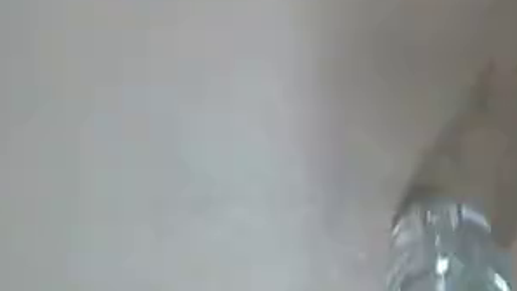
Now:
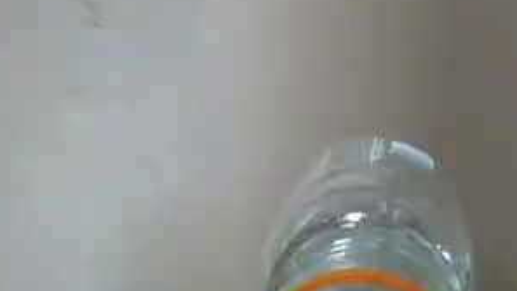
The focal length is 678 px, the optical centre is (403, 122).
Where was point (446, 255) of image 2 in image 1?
moved
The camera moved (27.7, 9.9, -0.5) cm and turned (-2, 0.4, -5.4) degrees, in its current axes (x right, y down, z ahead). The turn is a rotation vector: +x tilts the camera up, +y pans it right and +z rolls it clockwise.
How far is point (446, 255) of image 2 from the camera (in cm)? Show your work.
Same point in image 1: it moved, so can't triangulate
Estimated depth ≈ 15.0 cm
